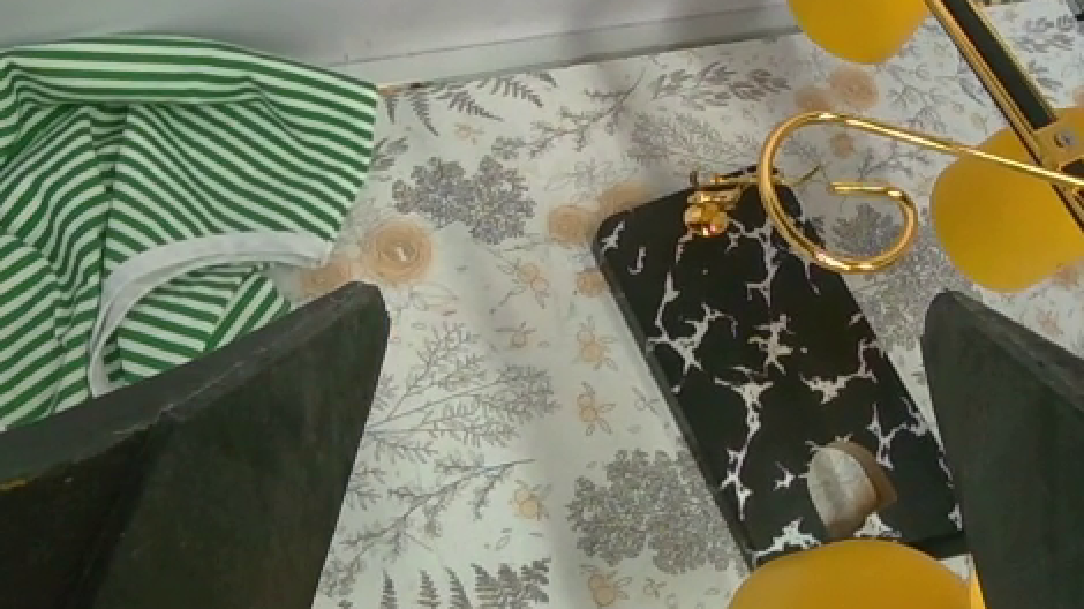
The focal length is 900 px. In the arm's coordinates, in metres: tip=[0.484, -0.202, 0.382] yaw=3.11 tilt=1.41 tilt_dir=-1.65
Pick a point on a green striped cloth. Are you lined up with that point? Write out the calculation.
Green striped cloth: at (118, 183)
Going straight down, the gripper lands at: (436, 579)
Error right in the image ≈ -0.192 m
Error up in the image ≈ 0.184 m
Image right, in the arm's axes = (cos(yaw), sin(yaw)) = (cos(3.11), sin(3.11)) = (-1.000, 0.032)
Image up, in the arm's axes = (-sin(yaw), cos(yaw)) = (-0.032, -1.000)
Move = error right × image right + error up × image up = -0.192 × (-1.000, 0.032) + 0.184 × (-0.032, -1.000) = (0.186, -0.190) m
Goal = tip + move = (0.484, -0.202) + (0.186, -0.190) = (0.670, -0.392) m
Distance to move = √(0.186² + (-0.190)²) = 0.266 m
Lined up (within 0.02 m)? 0.266 ≥ 0.02, so no
